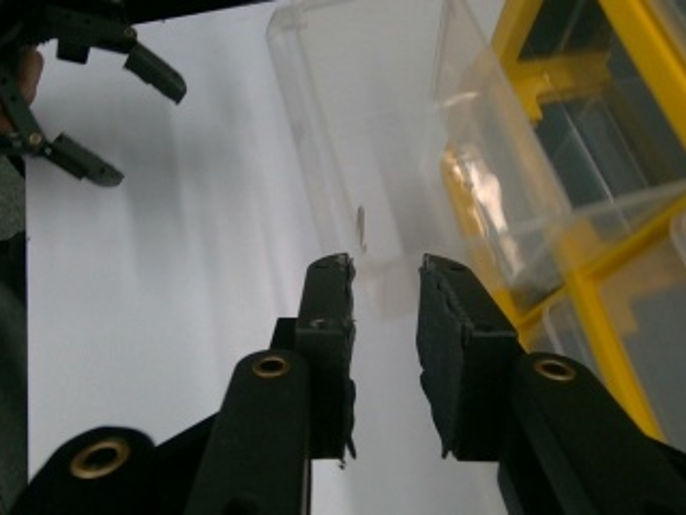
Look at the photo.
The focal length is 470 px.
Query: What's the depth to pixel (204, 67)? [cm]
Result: Estimated at 42.7 cm.
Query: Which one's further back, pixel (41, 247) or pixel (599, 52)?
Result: Pixel (41, 247) is further away.
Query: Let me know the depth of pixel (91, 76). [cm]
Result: About 42.3 cm.
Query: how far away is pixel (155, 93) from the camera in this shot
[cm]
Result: It's 41.5 cm away.
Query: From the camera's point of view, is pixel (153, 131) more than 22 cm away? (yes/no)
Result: Yes.
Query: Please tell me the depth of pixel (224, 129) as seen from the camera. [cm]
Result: 40.2 cm.
